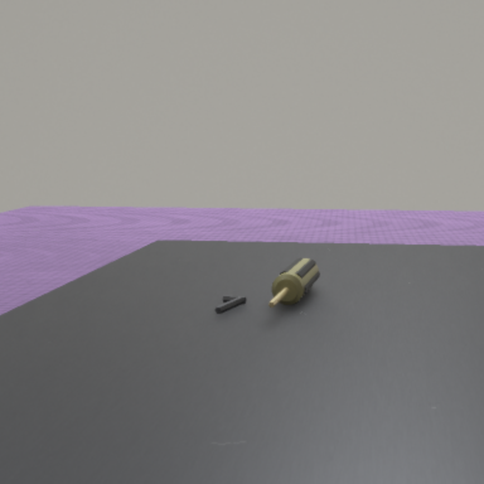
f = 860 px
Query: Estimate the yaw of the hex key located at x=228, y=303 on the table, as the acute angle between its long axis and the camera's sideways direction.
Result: roughly 66°
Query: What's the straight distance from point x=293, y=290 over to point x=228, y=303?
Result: roughly 4 centimeters
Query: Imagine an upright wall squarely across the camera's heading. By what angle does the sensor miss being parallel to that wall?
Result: roughly 7°
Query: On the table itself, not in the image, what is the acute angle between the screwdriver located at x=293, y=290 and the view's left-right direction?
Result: roughly 77°
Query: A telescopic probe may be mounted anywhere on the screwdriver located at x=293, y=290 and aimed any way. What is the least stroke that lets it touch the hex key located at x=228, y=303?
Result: roughly 2 centimeters
